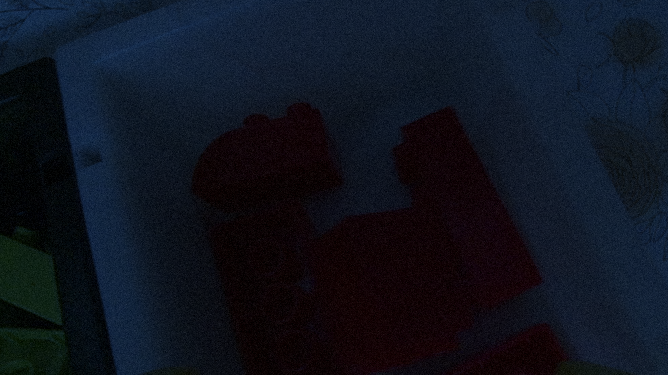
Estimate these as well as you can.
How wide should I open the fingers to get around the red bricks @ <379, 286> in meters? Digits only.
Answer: 0.043
